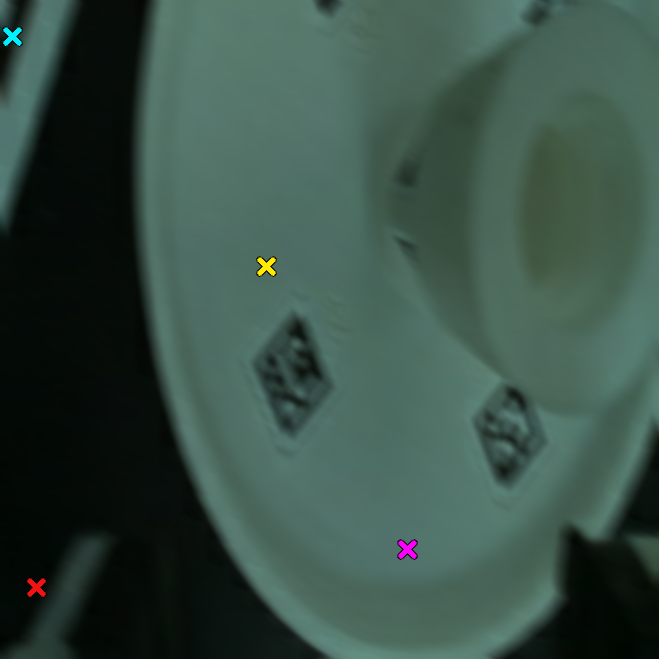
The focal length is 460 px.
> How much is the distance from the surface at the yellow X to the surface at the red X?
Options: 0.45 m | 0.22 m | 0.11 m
0.11 m
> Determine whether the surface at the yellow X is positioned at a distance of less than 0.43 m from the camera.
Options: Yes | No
Yes
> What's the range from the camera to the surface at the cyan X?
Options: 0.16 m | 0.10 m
0.16 m
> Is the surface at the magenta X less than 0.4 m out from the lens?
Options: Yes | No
Yes
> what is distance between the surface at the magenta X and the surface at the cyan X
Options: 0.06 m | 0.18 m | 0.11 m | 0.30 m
0.18 m
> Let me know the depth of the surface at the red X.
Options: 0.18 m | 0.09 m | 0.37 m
0.18 m
